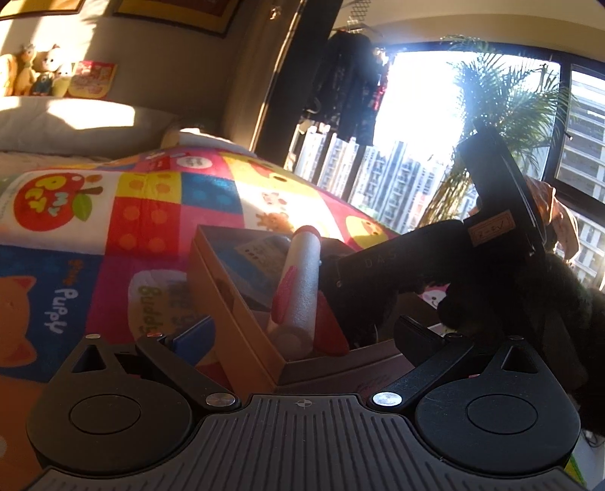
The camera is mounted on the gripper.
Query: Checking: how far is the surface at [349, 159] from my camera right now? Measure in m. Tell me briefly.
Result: 3.19 meters.
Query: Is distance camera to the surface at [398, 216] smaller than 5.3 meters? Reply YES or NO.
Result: YES
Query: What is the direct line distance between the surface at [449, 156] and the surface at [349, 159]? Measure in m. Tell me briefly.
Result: roughly 1.46 meters
